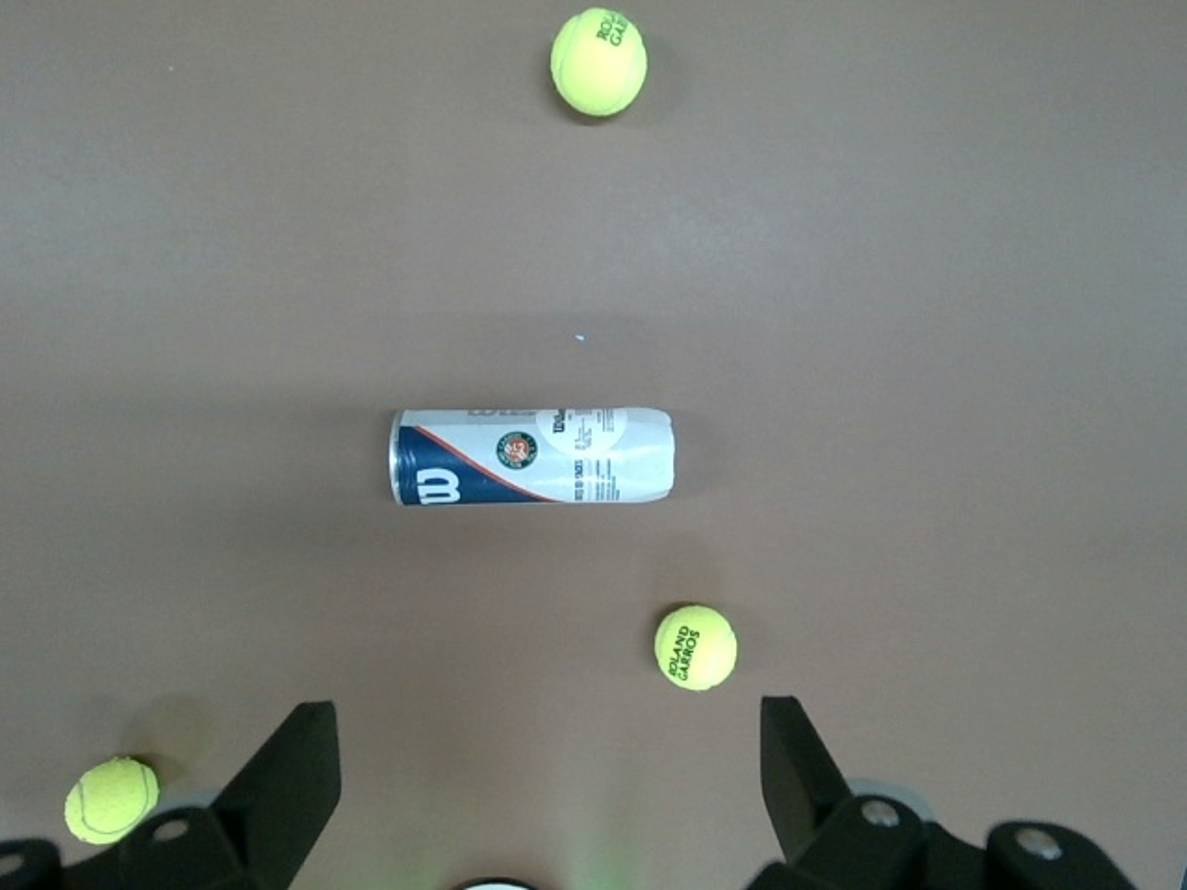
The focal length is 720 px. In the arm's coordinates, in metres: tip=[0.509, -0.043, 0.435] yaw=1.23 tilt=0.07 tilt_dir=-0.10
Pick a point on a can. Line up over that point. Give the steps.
Can: at (549, 455)
Spot straight below the gripper: (570, 438)
Offset right in the image ≈ -0.015 m
Offset up in the image ≈ -0.012 m
Image right, in the arm's axes = (cos(yaw), sin(yaw)) = (cos(1.23), sin(1.23)) = (0.334, 0.942)
Image up, in the arm's axes = (-sin(yaw), cos(yaw)) = (-0.942, 0.334)
Move = offset right × image right + offset up × image up = -0.015 × (0.334, 0.942) + (-0.012) × (-0.942, 0.334) = (0.006, -0.018) m
Goal = tip + move = (0.509, -0.043) + (0.006, -0.018) = (0.515, -0.061) m
Length of the move = √(0.006² + (-0.018)²) = 0.019 m
Lined up already (within 0.02 m)? 0.019 < 0.02, so yes
